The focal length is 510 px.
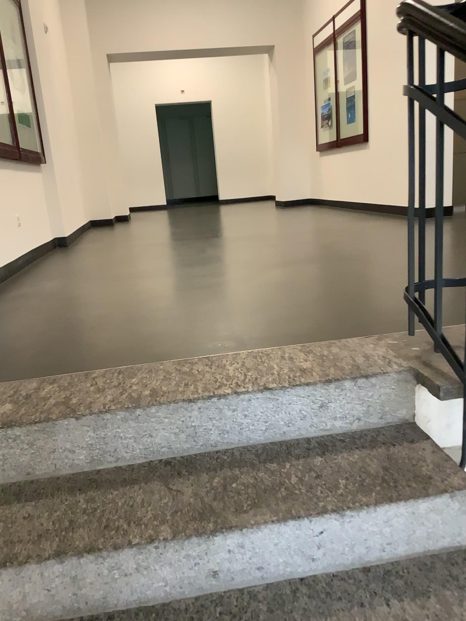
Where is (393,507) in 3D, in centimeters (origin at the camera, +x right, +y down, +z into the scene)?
(36, 45, 113)

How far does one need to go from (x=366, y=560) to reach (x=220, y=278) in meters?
1.87

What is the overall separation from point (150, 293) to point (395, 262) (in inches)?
53.5

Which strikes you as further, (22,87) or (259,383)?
(22,87)

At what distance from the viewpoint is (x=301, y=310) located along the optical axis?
6.77 feet

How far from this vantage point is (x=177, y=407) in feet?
4.41

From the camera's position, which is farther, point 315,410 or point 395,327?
point 395,327

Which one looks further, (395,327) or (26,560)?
(395,327)

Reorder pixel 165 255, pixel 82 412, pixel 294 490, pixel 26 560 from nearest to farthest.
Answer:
pixel 26 560, pixel 294 490, pixel 82 412, pixel 165 255

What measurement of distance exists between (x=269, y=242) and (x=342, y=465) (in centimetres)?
294

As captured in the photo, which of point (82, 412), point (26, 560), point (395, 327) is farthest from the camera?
point (395, 327)

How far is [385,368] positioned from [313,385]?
22 centimetres

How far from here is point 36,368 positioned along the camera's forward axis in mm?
1641

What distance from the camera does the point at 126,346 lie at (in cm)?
178

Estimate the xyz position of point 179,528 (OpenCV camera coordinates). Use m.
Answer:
(-0.11, 0.48, 1.09)

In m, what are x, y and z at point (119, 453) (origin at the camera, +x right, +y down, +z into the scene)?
(-0.30, 0.39, 1.34)

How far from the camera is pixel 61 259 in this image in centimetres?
417

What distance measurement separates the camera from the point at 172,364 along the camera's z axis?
155cm

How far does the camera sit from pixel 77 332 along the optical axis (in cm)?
201

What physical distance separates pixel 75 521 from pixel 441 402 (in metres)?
0.97

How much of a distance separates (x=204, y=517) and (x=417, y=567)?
486mm

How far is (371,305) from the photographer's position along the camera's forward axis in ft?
6.74

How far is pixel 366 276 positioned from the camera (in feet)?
8.48
